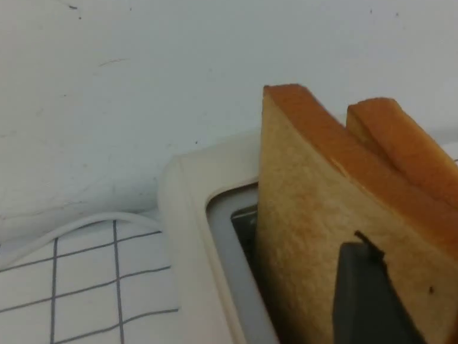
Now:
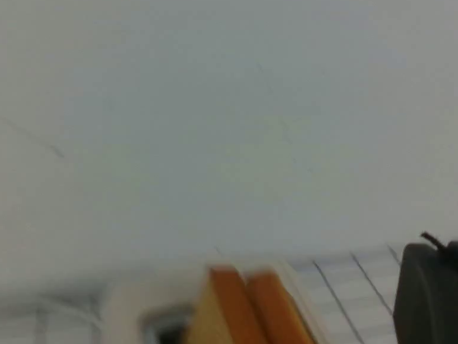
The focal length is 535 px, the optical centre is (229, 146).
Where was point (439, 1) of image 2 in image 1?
out of view
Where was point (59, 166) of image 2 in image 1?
[116, 64]
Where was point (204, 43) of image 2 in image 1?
out of view
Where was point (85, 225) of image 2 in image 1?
[161, 137]
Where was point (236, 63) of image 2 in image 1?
out of view
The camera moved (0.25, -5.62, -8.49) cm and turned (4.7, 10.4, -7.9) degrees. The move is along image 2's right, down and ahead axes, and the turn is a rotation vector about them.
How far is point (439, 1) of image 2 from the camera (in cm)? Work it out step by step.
In image 1: out of view, so can't triangulate
Depth: about 44.0 cm
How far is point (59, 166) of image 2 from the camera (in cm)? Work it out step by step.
In image 1: (116, 64)
Lens distortion: small
Corrected for the turn = (116, 64) rotated by (-4.7, -10.4, 7.9) degrees = (22, 83)
Disparity in y = 83 - 166 = -83 px
Pixels from centre = 83 - 146 = -63 px
Depth = (focal length * move down - pixels from centre * move ahead) / disparity = (535 * (-5.62) - (-63) * (-8.49)) / (-83) = (-3006.7 - 534.87) / (-83) = -3541.57 / (-83) = 42.7 cm
